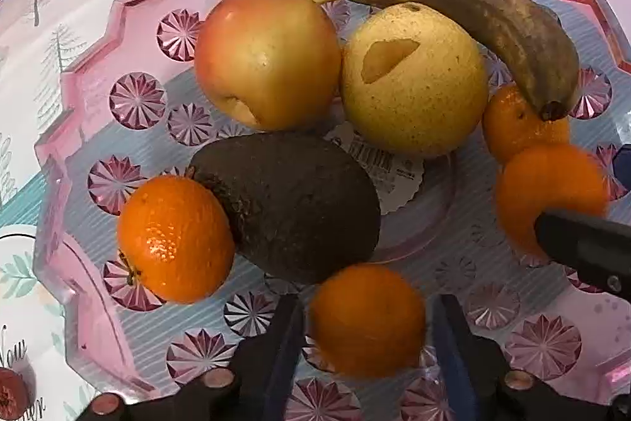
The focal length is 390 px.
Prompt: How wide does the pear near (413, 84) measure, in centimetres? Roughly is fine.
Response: about 6 cm

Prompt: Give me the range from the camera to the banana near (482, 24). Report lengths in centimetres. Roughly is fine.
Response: about 15 cm

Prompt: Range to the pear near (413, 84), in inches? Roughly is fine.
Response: about 6 in

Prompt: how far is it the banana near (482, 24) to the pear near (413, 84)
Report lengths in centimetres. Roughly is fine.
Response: about 5 cm

